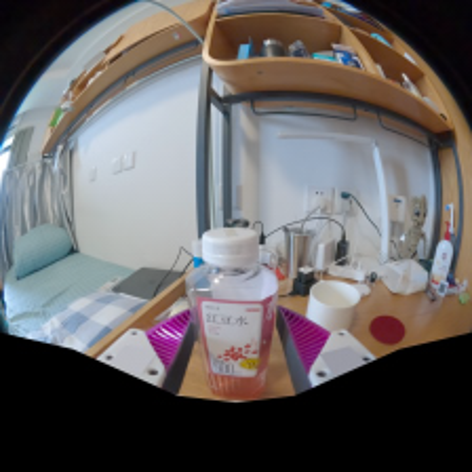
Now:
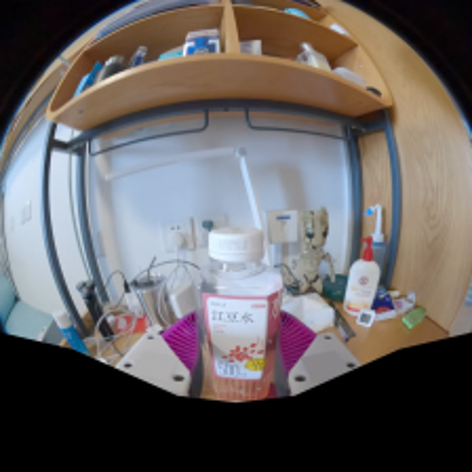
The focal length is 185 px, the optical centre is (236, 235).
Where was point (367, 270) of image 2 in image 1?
[447, 248]
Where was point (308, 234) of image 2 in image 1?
[416, 213]
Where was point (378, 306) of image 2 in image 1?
[448, 283]
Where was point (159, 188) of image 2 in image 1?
[307, 157]
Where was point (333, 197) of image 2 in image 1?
[424, 194]
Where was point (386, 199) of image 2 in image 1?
[455, 200]
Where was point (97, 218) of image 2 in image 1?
[240, 173]
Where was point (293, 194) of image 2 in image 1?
[402, 185]
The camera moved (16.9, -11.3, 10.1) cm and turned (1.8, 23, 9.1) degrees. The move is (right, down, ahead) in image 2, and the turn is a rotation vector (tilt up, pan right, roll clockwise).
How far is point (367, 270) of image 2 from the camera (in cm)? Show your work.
Same point in image 1: (447, 248)
Lens distortion: too large to triangulate
Depth ≈ 31.2 cm
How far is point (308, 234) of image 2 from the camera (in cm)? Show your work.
Same point in image 1: (416, 213)
Lens distortion: too large to triangulate
Depth ≈ 37.0 cm
